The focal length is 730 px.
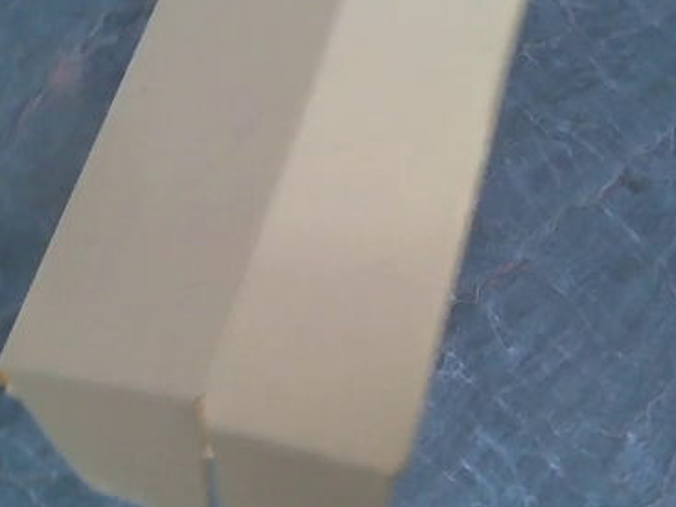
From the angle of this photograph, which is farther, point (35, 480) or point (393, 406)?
point (35, 480)

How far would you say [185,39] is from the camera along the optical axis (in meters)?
0.210

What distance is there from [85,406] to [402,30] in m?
0.110

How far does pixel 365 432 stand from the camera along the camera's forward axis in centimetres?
11.6

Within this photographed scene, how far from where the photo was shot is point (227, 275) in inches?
5.49

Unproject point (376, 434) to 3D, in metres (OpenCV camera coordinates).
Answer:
(0.006, 0.029, 0.115)

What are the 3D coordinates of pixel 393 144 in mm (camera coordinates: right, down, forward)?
(10, -20, 135)

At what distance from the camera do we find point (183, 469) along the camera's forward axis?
0.483 feet

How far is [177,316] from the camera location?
0.145 metres

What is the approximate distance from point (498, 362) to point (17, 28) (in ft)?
0.726

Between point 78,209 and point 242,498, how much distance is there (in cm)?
11.0

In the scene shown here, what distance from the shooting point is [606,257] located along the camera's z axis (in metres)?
0.302

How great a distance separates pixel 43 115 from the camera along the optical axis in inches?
10.53

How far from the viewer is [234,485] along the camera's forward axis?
5.31 inches

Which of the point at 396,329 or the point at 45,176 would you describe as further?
the point at 45,176

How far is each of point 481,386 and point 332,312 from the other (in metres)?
0.164

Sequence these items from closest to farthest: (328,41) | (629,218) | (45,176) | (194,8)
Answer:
1. (328,41)
2. (194,8)
3. (45,176)
4. (629,218)

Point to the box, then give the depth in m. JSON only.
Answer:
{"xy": [299, 198], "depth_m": 0.138}
